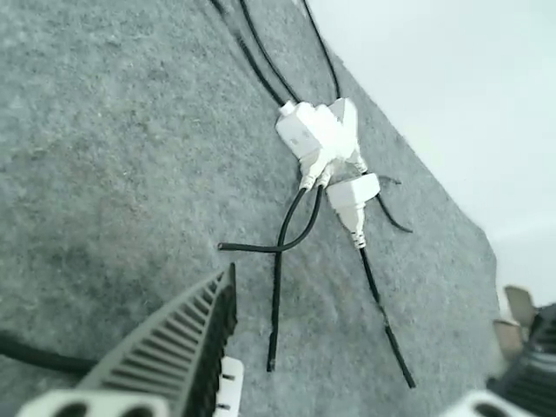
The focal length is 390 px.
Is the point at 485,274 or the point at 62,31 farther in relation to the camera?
the point at 485,274

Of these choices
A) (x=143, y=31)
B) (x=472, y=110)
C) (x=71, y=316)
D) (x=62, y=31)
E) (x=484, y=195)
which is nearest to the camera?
(x=71, y=316)

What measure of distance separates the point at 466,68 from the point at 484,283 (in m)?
0.35

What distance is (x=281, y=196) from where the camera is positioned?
0.28 meters

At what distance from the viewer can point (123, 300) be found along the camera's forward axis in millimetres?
174

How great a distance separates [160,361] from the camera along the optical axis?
7.9cm

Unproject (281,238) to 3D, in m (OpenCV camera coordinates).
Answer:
(0.004, 0.020, 0.265)

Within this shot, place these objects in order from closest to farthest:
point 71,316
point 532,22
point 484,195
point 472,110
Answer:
1. point 71,316
2. point 532,22
3. point 472,110
4. point 484,195

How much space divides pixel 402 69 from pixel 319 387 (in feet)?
1.22

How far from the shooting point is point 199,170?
0.23 metres

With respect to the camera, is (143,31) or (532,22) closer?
(143,31)

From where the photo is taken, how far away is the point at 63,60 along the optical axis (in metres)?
0.19

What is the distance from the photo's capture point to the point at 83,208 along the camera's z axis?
173 millimetres

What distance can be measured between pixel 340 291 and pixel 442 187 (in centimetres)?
39.0

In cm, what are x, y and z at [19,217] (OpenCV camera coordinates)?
(-10.0, 0.3, 15.3)

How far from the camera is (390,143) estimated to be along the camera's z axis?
0.50 meters

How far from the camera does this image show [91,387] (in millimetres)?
72

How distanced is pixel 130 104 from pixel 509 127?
0.50m

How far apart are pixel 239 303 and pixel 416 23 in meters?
0.36

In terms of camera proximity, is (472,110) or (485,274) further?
(485,274)

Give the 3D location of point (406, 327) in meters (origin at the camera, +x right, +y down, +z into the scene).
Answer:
(0.123, 0.112, 0.374)

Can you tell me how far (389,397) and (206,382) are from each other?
27.5 centimetres

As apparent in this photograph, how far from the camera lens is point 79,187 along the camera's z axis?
0.572ft
